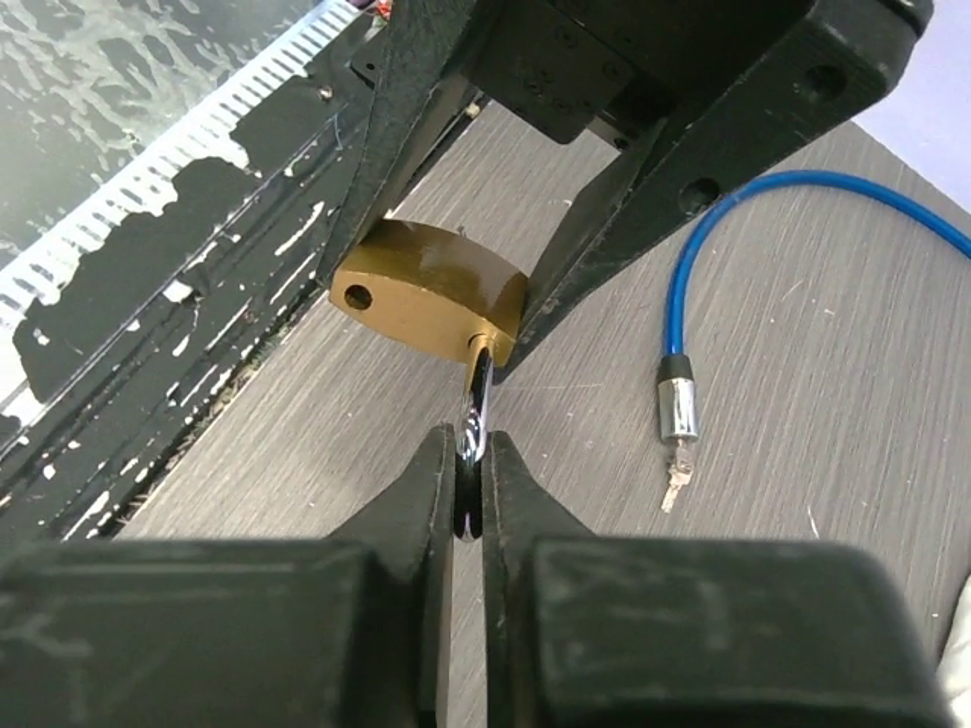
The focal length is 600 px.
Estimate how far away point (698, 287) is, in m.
0.468
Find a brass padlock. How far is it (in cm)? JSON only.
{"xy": [419, 284], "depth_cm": 15.0}
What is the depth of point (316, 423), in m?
0.343
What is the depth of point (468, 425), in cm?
13.2
